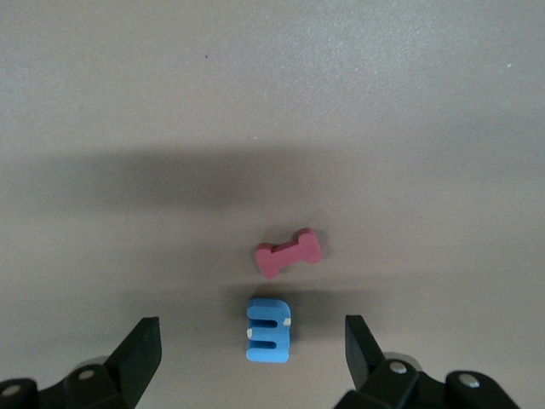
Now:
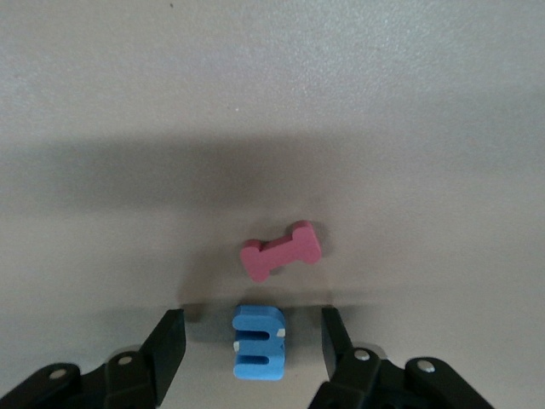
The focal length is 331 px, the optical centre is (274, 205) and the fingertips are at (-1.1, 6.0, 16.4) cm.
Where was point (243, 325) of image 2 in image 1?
[256, 315]
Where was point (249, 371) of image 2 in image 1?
[259, 354]
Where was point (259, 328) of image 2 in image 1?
[268, 317]
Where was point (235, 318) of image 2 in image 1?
[249, 308]
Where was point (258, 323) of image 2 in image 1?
[268, 313]
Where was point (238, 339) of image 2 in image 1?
[251, 327]
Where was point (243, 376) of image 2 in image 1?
[254, 358]
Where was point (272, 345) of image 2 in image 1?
[279, 332]
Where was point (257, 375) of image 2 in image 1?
[266, 358]
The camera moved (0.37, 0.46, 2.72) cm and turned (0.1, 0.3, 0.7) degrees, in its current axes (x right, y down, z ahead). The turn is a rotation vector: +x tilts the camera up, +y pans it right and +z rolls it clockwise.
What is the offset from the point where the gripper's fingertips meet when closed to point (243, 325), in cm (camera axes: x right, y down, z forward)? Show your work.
Match in image 1: (256, 315)
Lens distortion: small, but the point shifts too little to triangulate reliably
Depth by eye: about 14.8 cm
Right of the camera = (x - centre x) * depth / focal length = (243 - 274) * 14.8 / 331 = -1.4 cm
Down from the camera = (y - centre y) * depth / focal length = (325 - 205) * 14.8 / 331 = 5.4 cm
Offset = (right, down, depth) - fingertips = (-1.4, 5.4, 14.8) - (-1.1, 6.0, 16.4) = (-0.3, -0.6, -1.6) cm
Between the fingers? yes
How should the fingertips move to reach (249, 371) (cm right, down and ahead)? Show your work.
Match in image 1: (259, 354)
Lens distortion: small
Corrected for the turn = (259, 354) rotated by (-0.1, -0.3, -0.7) degrees = (259, 355)
Parallax in y = 355 - 371 = -16 px
Pixels from centre = 355 - 205 = 150 px
Depth = (focal length * move down - pixels from centre * move ahead) / parallax = (331 * 0.46 - 150 * 2.72) / (-16) = (152.26 - 408) / (-16) = -255.74 / (-16) = 16.0 cm
Right of the camera = (x - centre x) * depth / focal length = (249 - 274) * 16.0 / 331 = -1.2 cm
Down from the camera = (y - centre y) * depth / focal length = (371 - 205) * 16.0 / 331 = 8.0 cm
Offset = (right, down, depth) - fingertips = (-1.2, 8.0, 16.0) - (-1.1, 6.0, 16.4) = (-0.1, 2.0, -0.4) cm
Between the fingers? no
